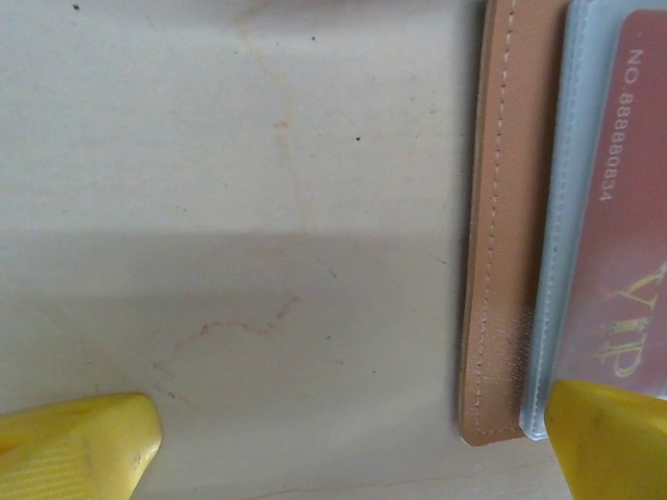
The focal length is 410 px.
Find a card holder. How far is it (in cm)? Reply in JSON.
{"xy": [500, 208], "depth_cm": 8.4}
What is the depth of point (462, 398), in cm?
10.0
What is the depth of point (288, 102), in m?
0.074
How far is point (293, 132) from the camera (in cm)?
7.6
